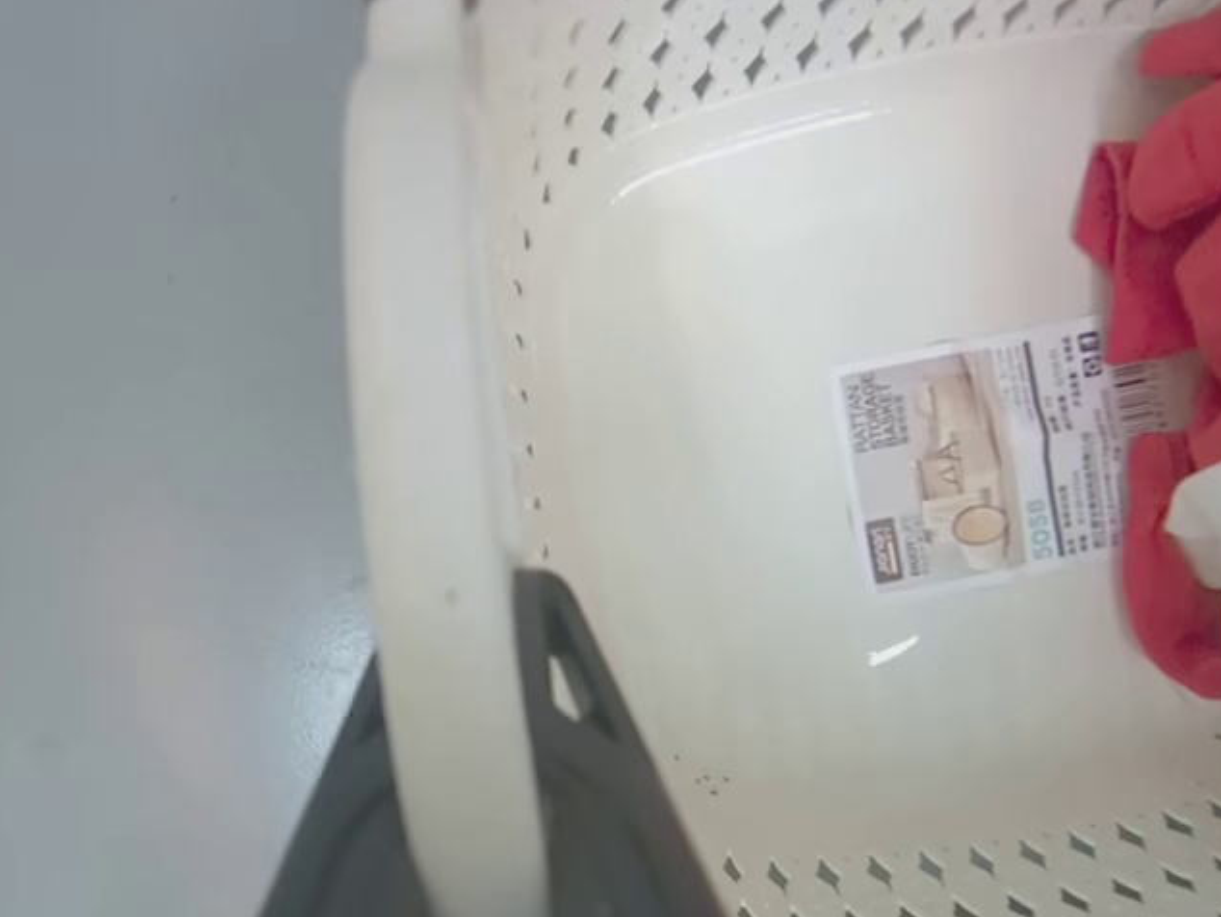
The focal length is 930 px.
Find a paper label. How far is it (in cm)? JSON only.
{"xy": [990, 420], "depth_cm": 22.0}
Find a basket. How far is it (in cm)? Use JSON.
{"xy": [715, 155], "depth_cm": 20.8}
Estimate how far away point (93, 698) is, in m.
0.21
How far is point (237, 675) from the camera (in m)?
0.21
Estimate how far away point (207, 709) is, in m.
0.21
